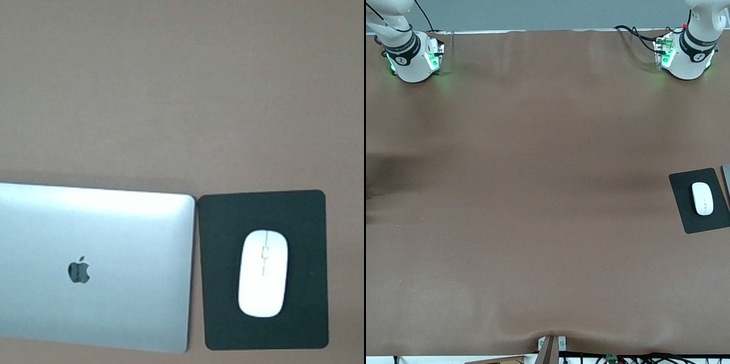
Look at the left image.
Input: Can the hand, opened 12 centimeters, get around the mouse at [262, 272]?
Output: Yes.
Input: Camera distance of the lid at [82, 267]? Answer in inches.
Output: 25.3 inches.
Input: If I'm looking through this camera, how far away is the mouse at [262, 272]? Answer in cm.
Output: 61.7 centimeters.
